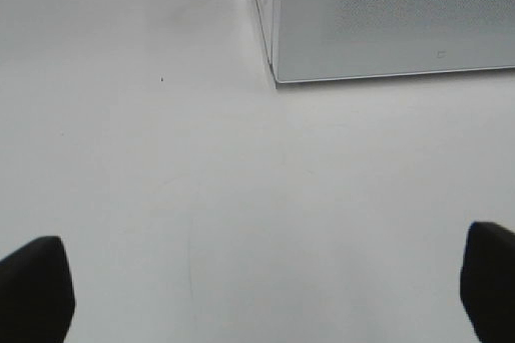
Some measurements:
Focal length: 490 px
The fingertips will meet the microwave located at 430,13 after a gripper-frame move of 16.1 centimeters to the right, 4.5 centimeters up and 39.8 centimeters forward.
